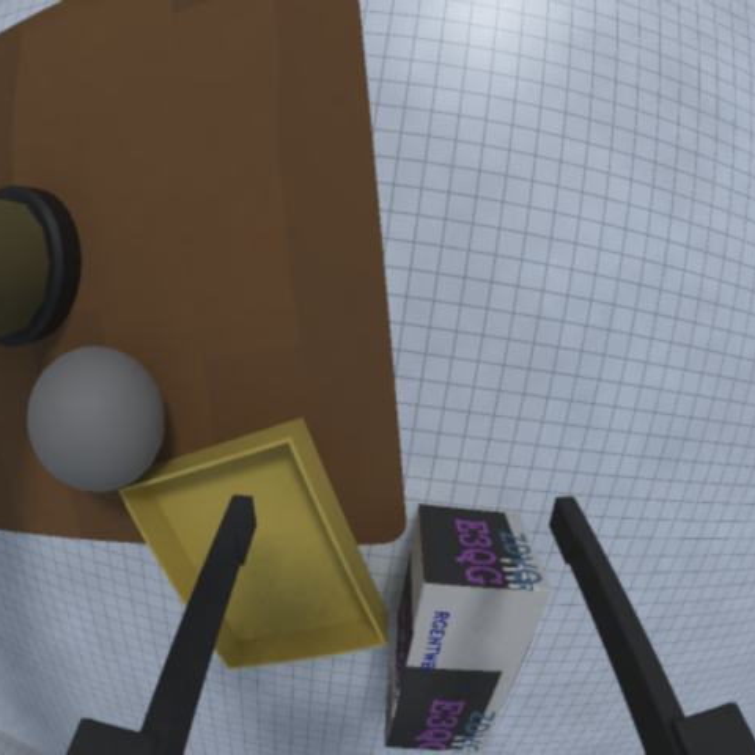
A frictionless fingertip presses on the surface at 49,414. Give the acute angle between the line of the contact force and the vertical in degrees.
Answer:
22 deg
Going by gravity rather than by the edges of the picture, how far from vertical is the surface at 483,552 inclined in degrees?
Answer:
0 deg
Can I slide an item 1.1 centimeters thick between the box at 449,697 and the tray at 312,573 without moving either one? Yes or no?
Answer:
no
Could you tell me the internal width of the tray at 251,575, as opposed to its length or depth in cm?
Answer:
9.8 centimeters
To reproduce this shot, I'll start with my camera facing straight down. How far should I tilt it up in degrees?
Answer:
14 deg
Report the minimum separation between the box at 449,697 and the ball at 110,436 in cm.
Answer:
12.9 centimeters
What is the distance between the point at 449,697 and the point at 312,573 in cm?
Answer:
10.2 centimeters
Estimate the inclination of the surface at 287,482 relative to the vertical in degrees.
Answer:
90 deg
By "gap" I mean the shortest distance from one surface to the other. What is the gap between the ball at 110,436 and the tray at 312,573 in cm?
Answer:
0.5 centimeters
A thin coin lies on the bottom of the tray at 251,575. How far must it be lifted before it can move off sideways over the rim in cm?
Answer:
2.5 centimeters
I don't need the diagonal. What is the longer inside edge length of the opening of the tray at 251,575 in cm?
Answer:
12.6 centimeters
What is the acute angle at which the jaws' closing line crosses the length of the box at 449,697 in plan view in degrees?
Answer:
84 deg
